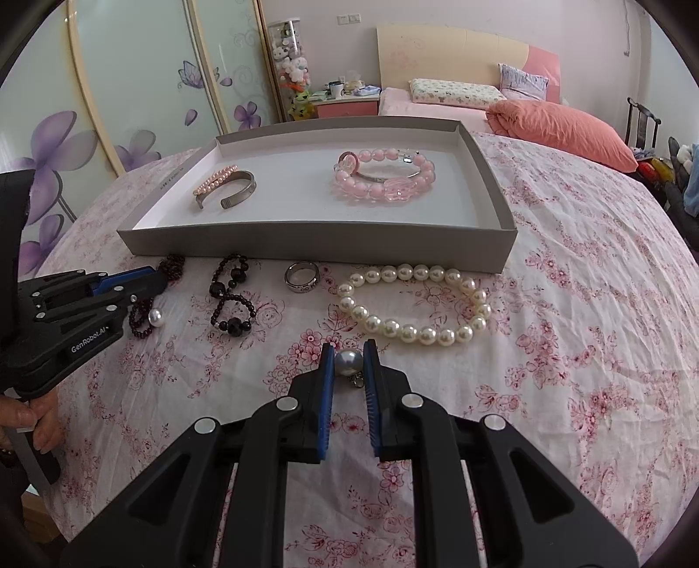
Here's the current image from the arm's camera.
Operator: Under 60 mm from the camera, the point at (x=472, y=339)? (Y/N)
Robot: N
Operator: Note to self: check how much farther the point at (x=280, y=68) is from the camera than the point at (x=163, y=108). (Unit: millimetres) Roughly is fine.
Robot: 658 mm
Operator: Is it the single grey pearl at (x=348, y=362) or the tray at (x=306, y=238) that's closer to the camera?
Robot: the single grey pearl
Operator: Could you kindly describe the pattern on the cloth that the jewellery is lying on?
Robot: The cloth is pale with a pattern of pink and red flowers.
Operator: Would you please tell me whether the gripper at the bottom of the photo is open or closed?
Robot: Nearly closed, around a small item
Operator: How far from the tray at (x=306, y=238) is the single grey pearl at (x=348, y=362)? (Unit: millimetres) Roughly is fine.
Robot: 74 mm
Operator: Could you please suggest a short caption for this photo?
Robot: Gripper sorting jewellery on a bed
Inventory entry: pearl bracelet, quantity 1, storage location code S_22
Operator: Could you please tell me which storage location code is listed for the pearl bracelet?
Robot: The storage location code listed for the pearl bracelet is S_22.
